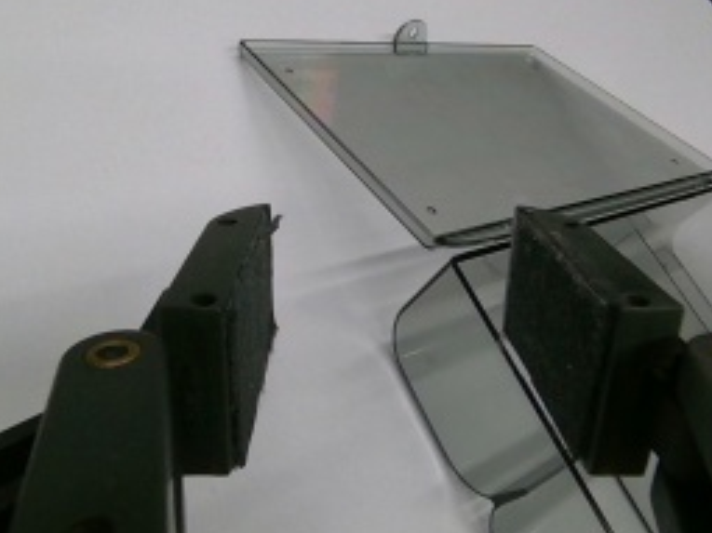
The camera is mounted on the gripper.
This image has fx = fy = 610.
For this image, determine the depth of pixel (523,431). Measure in centimeters. Just the number.
15
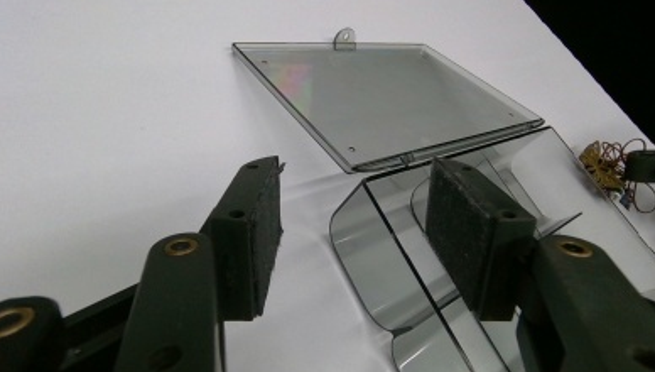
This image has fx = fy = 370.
For this image, determine the depth of pixel (37,151). Measure in centimeters. Just the number.
15
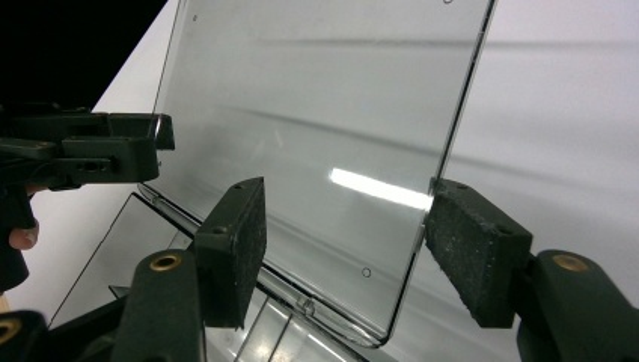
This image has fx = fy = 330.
For this image, determine the depth of pixel (315,276). Measure in centimeters. Just the number.
17
